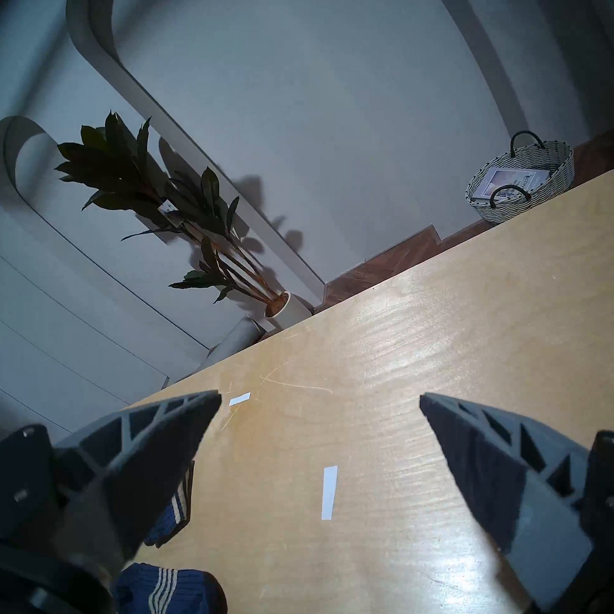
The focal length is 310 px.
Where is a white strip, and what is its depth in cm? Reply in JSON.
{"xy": [331, 472], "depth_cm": 26.1}
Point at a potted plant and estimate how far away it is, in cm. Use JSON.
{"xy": [111, 158], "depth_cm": 118.9}
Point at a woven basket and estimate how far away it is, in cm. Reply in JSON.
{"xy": [551, 156], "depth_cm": 99.1}
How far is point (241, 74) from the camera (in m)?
1.312
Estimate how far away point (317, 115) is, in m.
1.419
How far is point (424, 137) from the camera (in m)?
1.300
